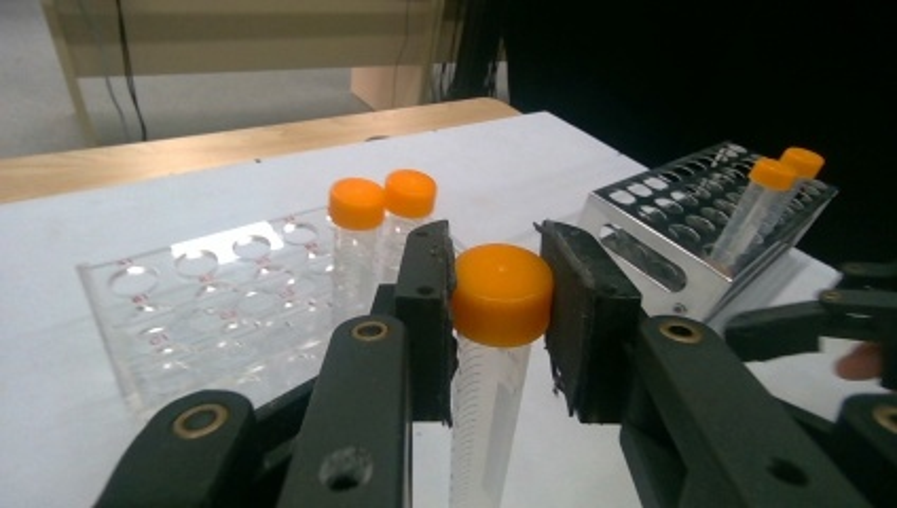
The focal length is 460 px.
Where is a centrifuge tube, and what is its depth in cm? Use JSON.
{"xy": [764, 200], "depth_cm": 26.1}
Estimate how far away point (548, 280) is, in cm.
9.9
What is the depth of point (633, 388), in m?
0.076
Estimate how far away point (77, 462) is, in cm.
19.3
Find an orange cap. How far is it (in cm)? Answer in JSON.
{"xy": [506, 282], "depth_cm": 9.7}
